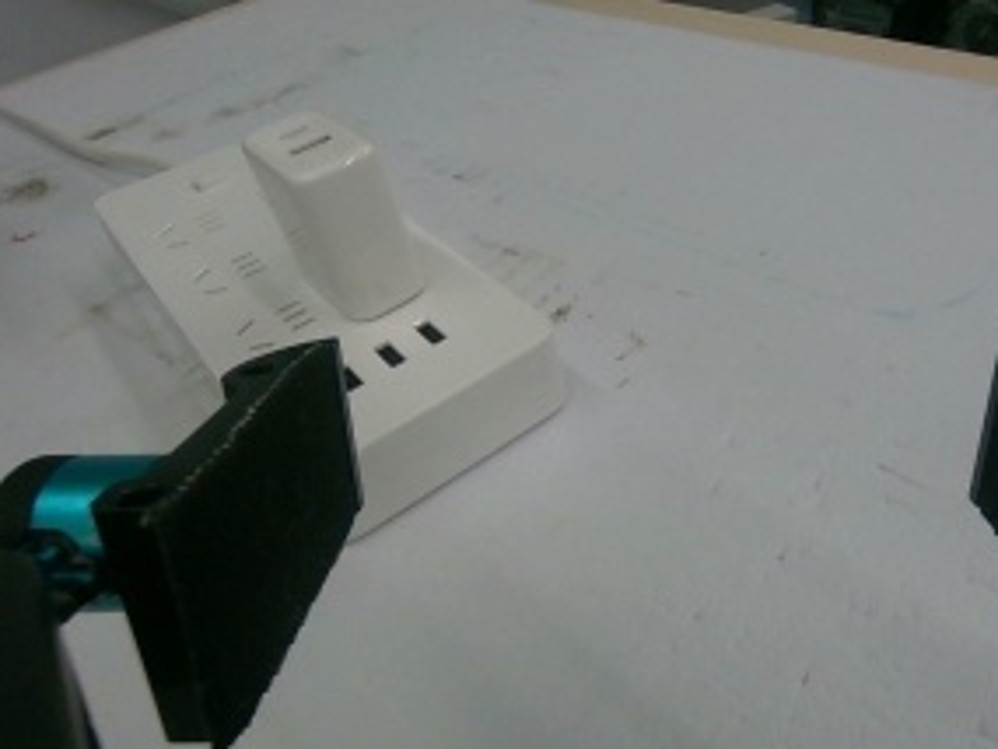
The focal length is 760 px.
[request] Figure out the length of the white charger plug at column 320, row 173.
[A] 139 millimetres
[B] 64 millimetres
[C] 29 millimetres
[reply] [B] 64 millimetres
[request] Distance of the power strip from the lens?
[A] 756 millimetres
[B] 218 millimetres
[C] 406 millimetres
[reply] [B] 218 millimetres
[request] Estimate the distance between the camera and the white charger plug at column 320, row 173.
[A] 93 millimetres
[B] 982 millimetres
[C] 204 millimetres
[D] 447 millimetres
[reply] [C] 204 millimetres
